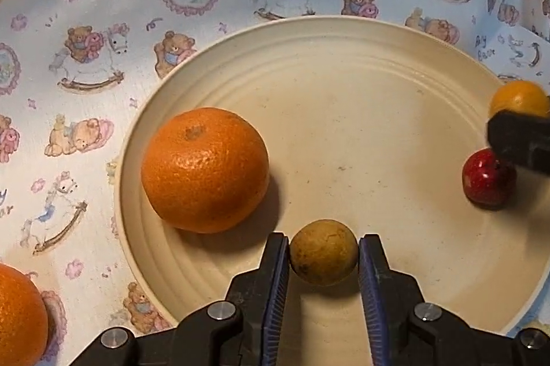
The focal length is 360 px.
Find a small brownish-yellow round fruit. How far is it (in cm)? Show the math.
Pixel: (324, 251)
Opposite edges: (323, 219), (323, 287)
Size in pixels = 287 - 219 = 68 px
Physical size ~ 2.3 cm
Depth = focal length * physical size / size in pixels = 360 * 2.3 / 68 = 12.2 cm
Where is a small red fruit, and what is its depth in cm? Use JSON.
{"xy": [485, 178], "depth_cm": 14.0}
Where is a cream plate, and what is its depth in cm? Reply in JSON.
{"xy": [379, 89], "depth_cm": 19.2}
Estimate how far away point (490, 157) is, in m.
0.143
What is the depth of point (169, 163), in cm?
11.6
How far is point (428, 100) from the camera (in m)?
0.189
